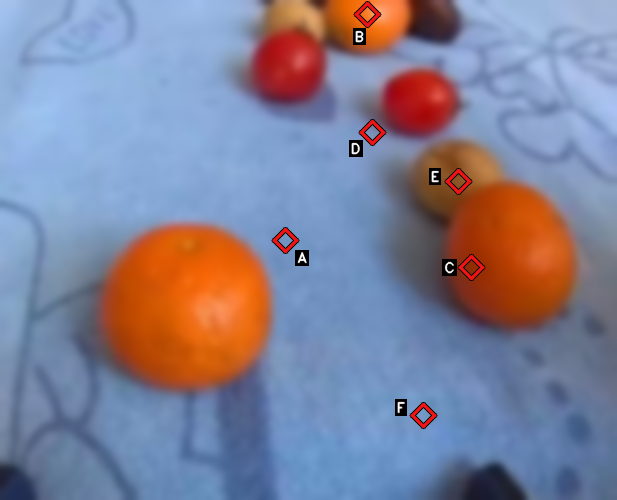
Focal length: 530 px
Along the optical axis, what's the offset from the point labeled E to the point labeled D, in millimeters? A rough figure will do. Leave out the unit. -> 42
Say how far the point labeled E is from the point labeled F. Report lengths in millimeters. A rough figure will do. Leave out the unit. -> 70
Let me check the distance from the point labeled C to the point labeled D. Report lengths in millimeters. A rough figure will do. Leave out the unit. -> 83
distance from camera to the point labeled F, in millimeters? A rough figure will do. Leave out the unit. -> 118
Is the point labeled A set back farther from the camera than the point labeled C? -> Yes
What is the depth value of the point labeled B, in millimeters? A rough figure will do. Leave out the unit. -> 219
